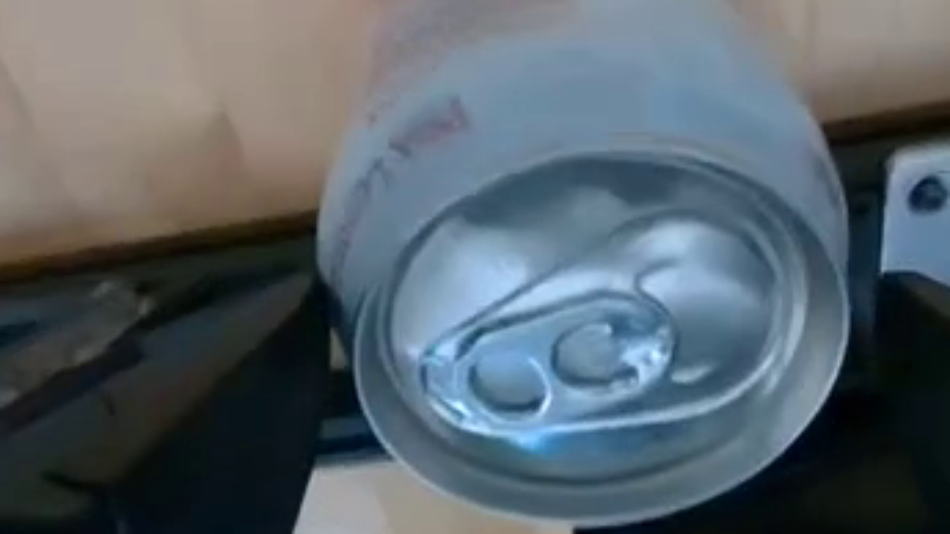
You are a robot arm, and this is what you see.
Does pointing the jaws straight at the can near (585, 207) require an upward or a downward shift in the gripper camera image?
Up.
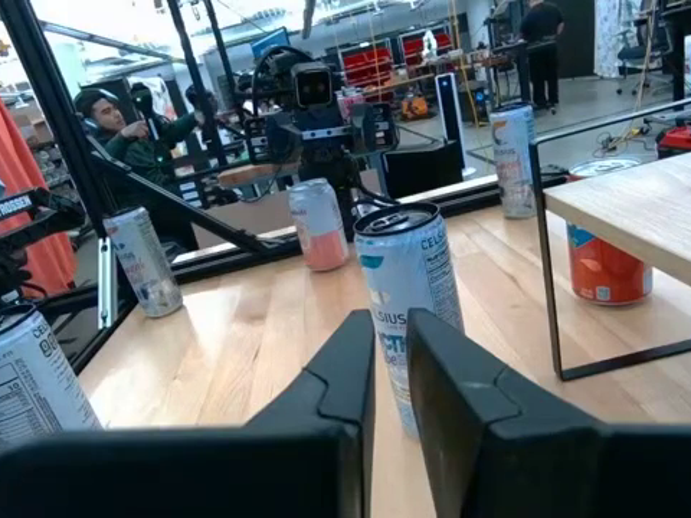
Does pointing the jaws straight at the can near (3, 361) require an upward or a downward shift in the gripper camera image?
Down.
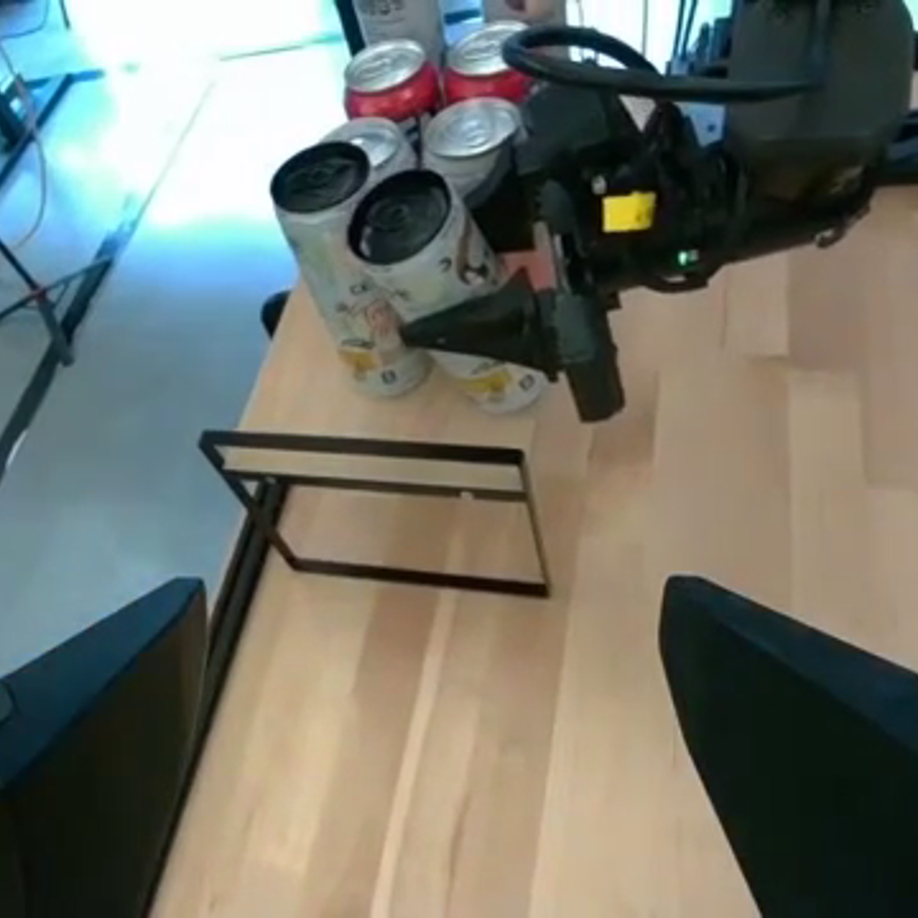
Does pointing the jaws straight at the tall canned beverage near (322, 179) require an upward or a downward shift in the gripper camera image?
Up.
